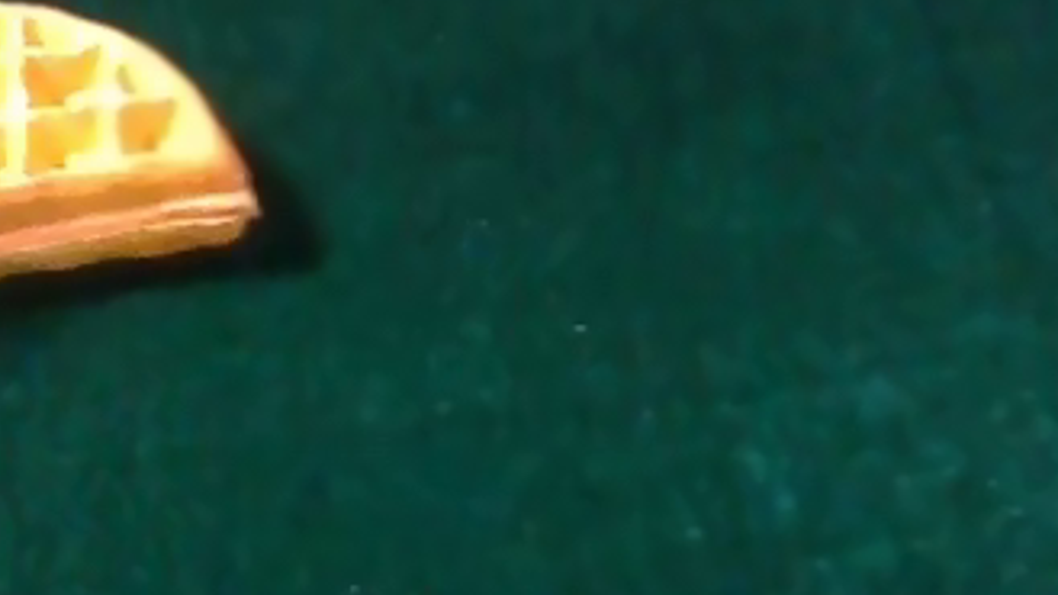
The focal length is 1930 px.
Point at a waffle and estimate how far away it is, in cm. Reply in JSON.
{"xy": [72, 152], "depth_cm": 49.1}
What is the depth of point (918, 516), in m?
0.451
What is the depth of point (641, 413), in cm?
47.2
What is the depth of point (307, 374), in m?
0.483
